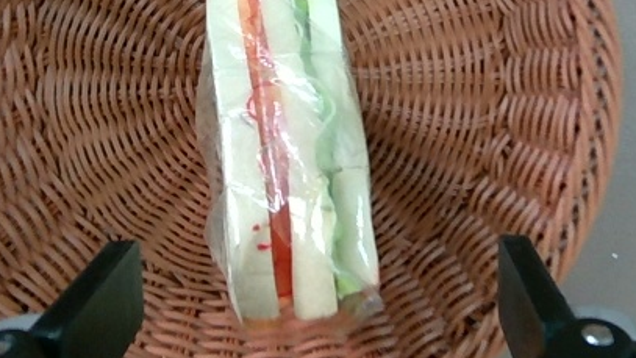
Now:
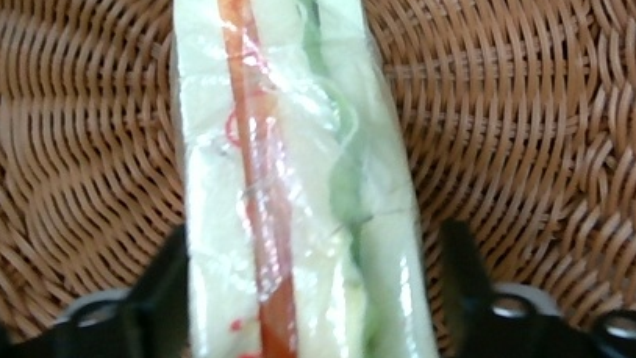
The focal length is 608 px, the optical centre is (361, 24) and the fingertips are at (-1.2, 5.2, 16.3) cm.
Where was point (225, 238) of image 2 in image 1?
[248, 176]
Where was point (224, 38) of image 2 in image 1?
[244, 44]
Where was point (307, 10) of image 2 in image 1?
[302, 28]
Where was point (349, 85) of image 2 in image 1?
[330, 84]
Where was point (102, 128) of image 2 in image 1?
[130, 98]
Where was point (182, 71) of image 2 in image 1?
[215, 65]
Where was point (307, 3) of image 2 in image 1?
[302, 24]
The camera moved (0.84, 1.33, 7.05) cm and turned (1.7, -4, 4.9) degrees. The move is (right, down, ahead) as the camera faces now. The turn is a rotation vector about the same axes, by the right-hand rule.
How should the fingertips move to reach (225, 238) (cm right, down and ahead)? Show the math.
In image 1: (248, 176)
Lens distortion: small
Corrected for the turn = (248, 176) rotated by (-1.7, 4, -4.9) degrees = (305, 201)
Shift in x = 305 - 225 = 80 px
Pixels from centre = 305 - 361 = -56 px
Depth = (focal length * move right - pixels from centre * move ahead) / shift = (608 * 0.84 - (-56) * 7.05) / 80 = (510.72 - (-394.8)) / 80 = 905.52 / 80 = 11.3 cm
Right of the camera = (x - centre x) * depth / focal length = (225 - 361) * 11.3 / 608 = -2.5 cm
Down from the camera = (y - centre y) * depth / focal length = (238 - 24) * 11.3 / 608 = 4.0 cm
Offset = (right, down, depth) - fingertips = (-2.5, 4.0, 11.3) - (-1.2, 5.2, 16.3) = (-1.3, -1.2, -5.0) cm
Between the fingers? no
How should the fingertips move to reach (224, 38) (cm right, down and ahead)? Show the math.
In image 1: (244, 44)
Lens distortion: small
Corrected for the turn = (244, 44) rotated by (-1.7, 4, -4.9) degrees = (290, 70)
Shift in x = 290 - 224 = 66 px
Pixels from centre = 290 - 361 = -71 px
Depth = (focal length * move right - pixels from centre * move ahead) / shift = (608 * 0.84 - (-71) * 7.05) / 66 = (510.72 - (-500.55)) / 66 = 1011.27 / 66 = 15.3 cm
Right of the camera = (x - centre x) * depth / focal length = (224 - 361) * 15.3 / 608 = -3.4 cm
Down from the camera = (y - centre y) * depth / focal length = (38 - 24) * 15.3 / 608 = 0.4 cm
Offset = (right, down, depth) - fingertips = (-3.4, 0.4, 15.3) - (-1.2, 5.2, 16.3) = (-2.2, -4.8, -1.0) cm
Between the fingers? no
